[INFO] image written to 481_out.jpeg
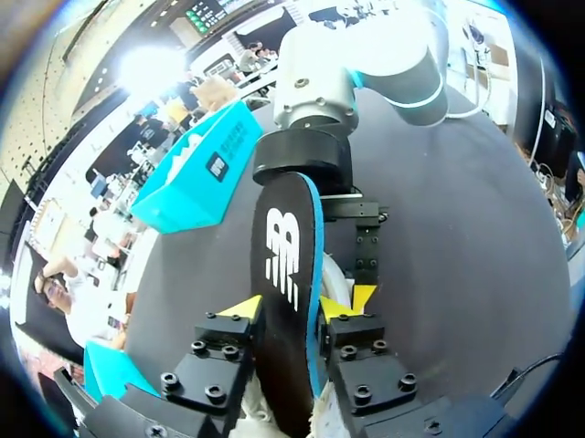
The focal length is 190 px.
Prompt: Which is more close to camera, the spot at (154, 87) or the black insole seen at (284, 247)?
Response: the black insole seen at (284, 247)

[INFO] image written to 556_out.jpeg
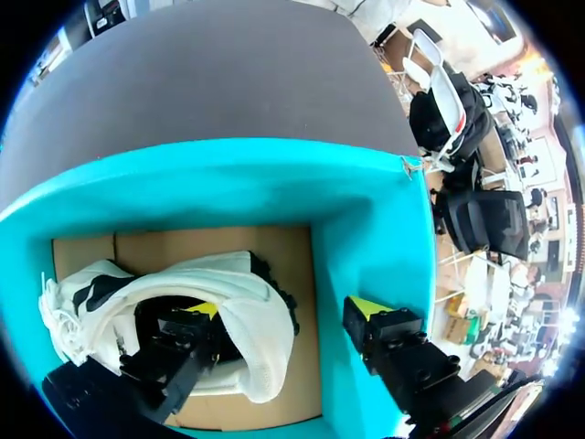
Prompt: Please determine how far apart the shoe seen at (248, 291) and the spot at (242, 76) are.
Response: 10.3in

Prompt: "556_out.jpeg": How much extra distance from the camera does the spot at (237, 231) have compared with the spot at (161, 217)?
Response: 2.9in

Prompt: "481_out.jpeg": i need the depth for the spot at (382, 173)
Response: 10.7in

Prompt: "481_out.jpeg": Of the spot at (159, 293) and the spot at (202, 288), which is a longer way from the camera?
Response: the spot at (159, 293)

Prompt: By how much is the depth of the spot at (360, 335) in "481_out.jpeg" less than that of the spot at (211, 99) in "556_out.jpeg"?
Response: 4.6in

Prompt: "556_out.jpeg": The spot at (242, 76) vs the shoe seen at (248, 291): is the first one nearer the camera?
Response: no

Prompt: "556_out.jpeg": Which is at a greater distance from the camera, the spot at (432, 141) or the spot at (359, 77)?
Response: the spot at (432, 141)

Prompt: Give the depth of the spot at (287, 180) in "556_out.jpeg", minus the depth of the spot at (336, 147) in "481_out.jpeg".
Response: -2.1in

